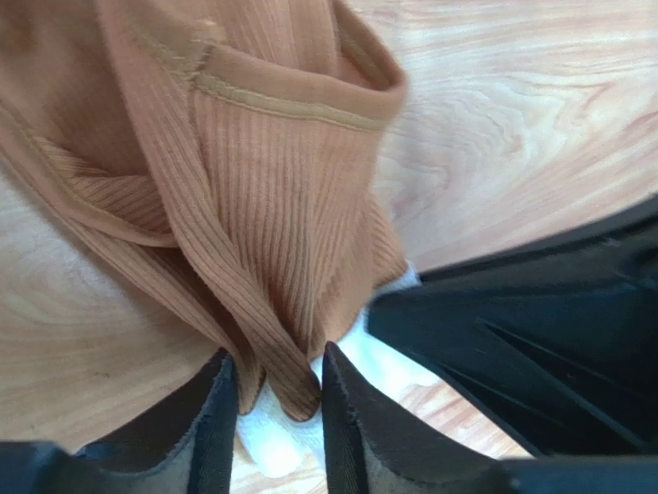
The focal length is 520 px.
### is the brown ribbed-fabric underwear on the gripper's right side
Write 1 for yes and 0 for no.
0

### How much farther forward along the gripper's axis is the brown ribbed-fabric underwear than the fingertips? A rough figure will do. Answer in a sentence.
That'd be 2 centimetres.

